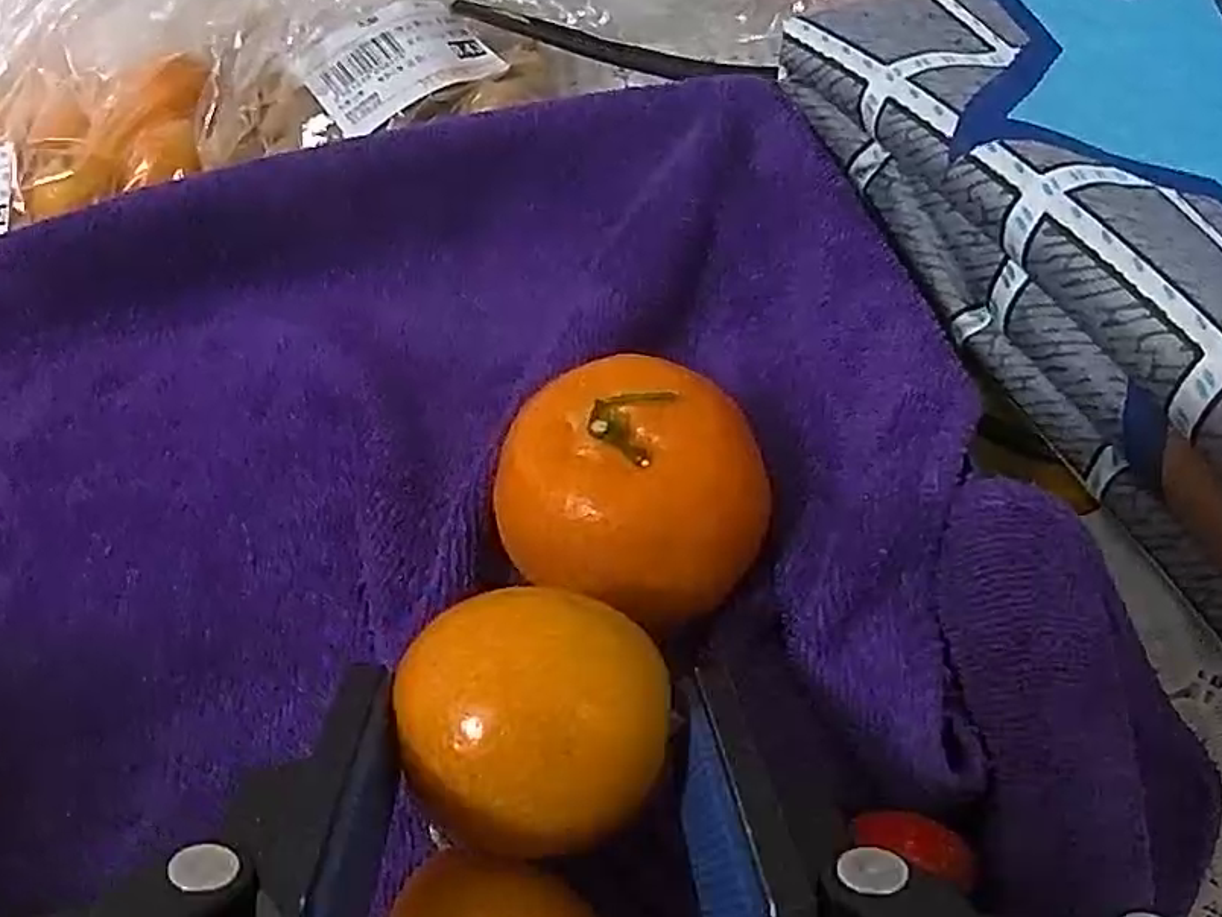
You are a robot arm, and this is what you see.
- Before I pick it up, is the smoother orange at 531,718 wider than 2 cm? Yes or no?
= Yes.
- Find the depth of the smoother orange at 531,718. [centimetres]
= 10.1
